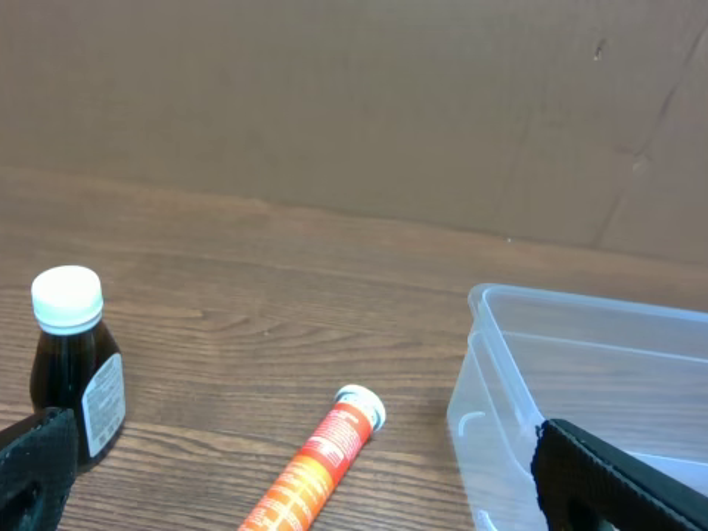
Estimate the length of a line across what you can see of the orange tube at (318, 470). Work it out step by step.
Real span: about 2.7 cm
Edge pixels: (296, 454), (337, 485)
Span in pixels = sqrt((337 - 296)^2 + (485 - 454)^2) = 51 px
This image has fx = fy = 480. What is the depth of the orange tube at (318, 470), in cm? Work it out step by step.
Depth = focal length * real span / span in pixels = 480 * 2.7 / 51 = 25.4 cm
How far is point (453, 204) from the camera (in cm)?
60.8
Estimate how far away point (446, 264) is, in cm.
53.0
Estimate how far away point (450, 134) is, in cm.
56.4
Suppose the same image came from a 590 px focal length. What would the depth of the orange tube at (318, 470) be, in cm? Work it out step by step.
Depth = focal length * real span / span in pixels = 590 * 2.7 / 51 = 31.2 cm
